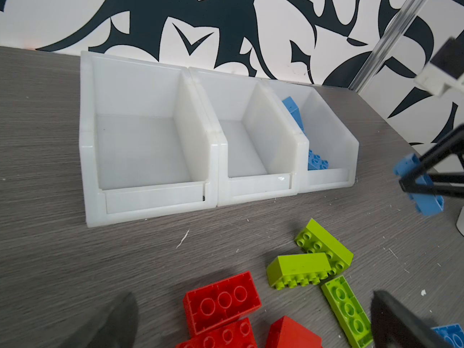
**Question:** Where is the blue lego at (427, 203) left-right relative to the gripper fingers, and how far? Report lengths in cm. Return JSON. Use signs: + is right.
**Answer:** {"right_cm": 20.6}

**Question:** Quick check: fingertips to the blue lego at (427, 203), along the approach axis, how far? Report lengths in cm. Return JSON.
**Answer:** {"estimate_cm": 16.8}

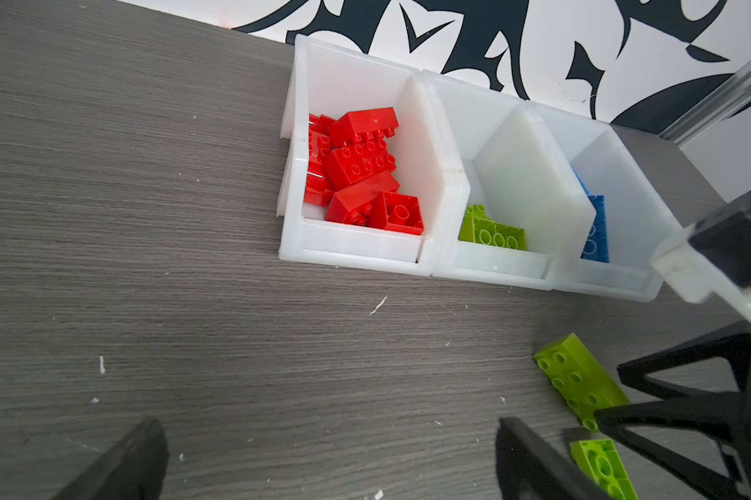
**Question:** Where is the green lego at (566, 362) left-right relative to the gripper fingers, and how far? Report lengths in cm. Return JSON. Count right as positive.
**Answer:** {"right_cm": 18.7}

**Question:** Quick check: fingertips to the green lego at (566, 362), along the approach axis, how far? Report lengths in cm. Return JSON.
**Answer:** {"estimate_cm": 13.4}

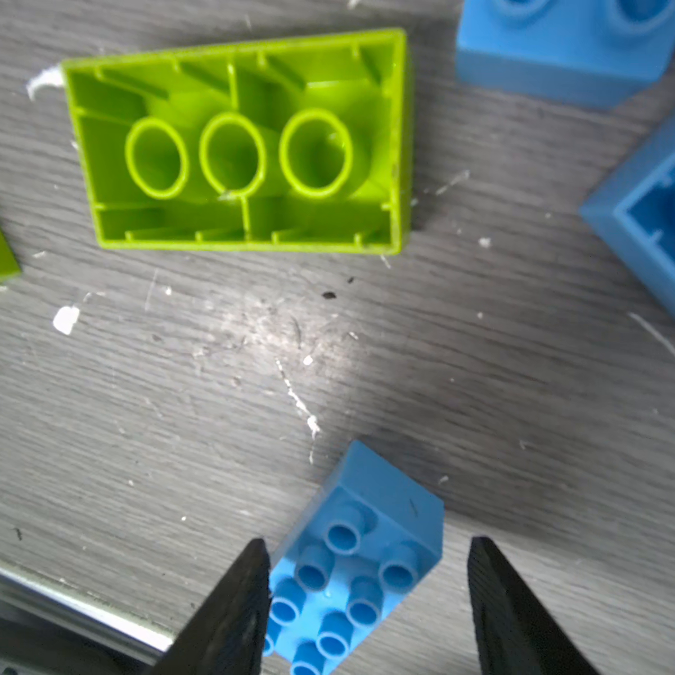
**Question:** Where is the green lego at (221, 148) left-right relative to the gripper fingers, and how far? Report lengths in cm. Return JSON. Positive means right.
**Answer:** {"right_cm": -2.7}

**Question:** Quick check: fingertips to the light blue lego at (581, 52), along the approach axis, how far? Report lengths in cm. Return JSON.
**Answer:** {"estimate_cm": 0.9}

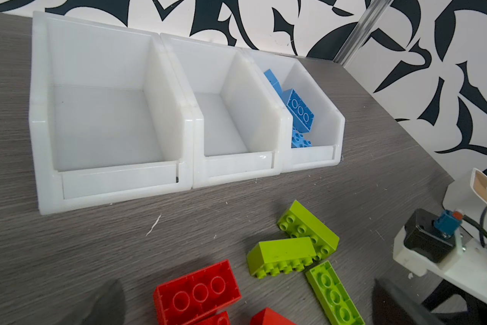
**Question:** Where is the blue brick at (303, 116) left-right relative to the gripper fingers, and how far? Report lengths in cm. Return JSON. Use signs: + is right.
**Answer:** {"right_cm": 9.5}

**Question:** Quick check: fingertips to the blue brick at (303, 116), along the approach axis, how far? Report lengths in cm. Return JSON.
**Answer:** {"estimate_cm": 31.5}

